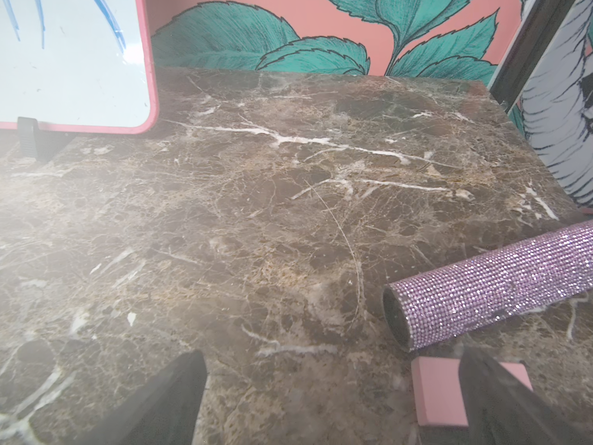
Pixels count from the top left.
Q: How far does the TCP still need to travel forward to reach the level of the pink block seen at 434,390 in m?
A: Approx. 0.024 m.
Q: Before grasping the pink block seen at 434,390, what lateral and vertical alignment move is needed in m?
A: Right 0.056 m; down 0.051 m.
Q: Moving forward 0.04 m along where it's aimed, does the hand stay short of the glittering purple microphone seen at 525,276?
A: Yep.
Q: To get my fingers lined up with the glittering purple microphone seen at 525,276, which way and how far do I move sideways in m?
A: Right 0.120 m.
